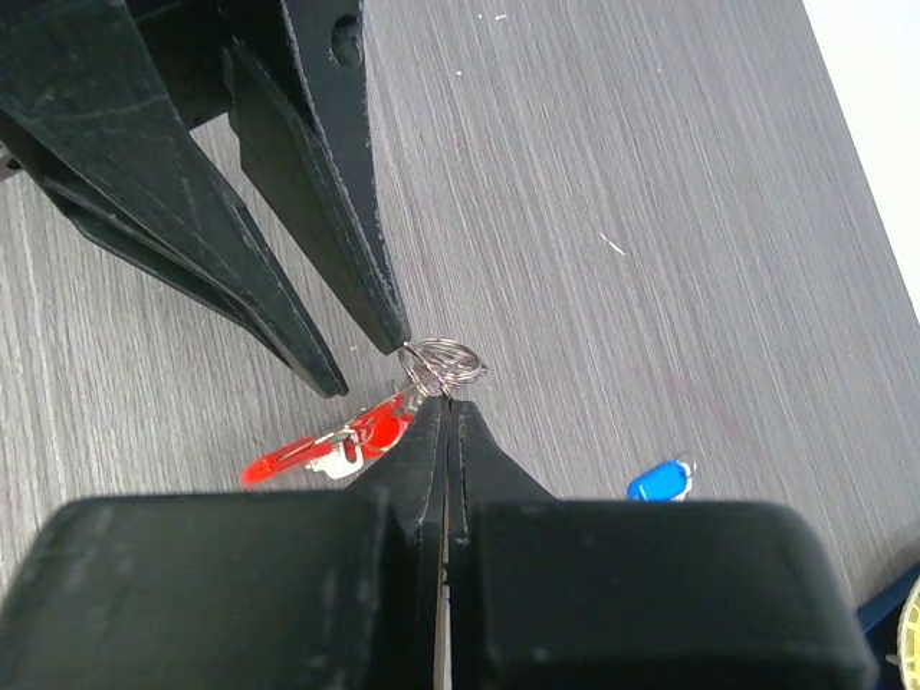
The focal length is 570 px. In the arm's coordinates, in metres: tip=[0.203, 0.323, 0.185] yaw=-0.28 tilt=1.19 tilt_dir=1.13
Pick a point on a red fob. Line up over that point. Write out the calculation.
Red fob: at (295, 457)
Spot straight below the gripper: (341, 458)
Offset right in the picture: about -0.024 m
Offset up in the picture: about -0.001 m
Picture right, in the arm's axes = (cos(yaw), sin(yaw)) = (cos(-0.28), sin(-0.28)) = (0.961, -0.276)
Picture up, in the arm's axes = (-sin(yaw), cos(yaw)) = (0.276, 0.961)
Move = offset right * picture right + offset up * picture up = -0.024 * (0.961, -0.276) + (-0.001) * (0.276, 0.961) = (-0.023, 0.006) m
New position = tip + move = (0.203, 0.323) + (-0.023, 0.006) = (0.180, 0.329) m
Distance to move = sqrt((-0.023)^2 + 0.006^2) = 0.024 m
Already lined up (within 0.02 m)? 0.024 >= 0.02, so no
